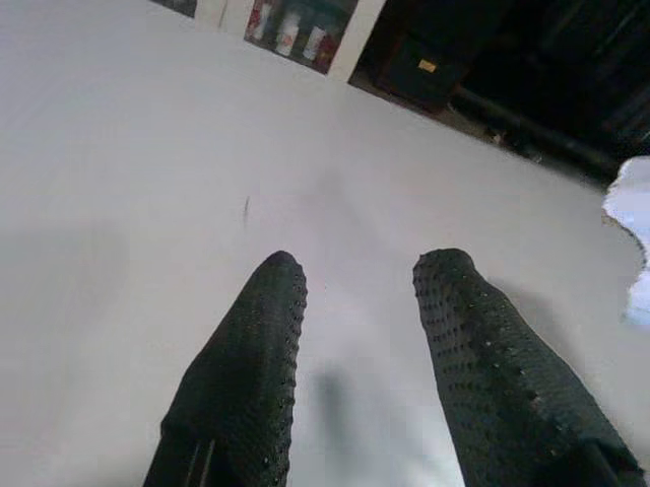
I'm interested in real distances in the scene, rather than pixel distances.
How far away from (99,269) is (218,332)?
135 millimetres

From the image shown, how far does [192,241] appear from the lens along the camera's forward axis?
0.709 ft

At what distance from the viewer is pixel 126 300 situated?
174mm

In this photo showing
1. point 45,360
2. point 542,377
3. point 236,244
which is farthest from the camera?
point 236,244

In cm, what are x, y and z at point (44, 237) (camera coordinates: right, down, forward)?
(-12.6, -0.3, 18.1)

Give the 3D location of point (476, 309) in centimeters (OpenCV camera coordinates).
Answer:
(2.6, 1.2, 7.3)

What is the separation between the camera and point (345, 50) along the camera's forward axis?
0.996m

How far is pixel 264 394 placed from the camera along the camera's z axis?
6.2cm

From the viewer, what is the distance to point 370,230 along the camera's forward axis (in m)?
0.300

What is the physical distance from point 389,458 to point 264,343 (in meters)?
0.125

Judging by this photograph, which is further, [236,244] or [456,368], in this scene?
[236,244]

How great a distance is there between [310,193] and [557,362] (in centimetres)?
25.3

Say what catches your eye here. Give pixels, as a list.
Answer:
- white paper (632, 208)

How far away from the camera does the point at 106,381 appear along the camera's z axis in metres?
0.147

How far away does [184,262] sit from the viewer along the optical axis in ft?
0.666

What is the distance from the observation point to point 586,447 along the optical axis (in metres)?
0.053

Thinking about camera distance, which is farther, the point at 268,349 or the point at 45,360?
the point at 45,360

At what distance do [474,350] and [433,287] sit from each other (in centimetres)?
2.6
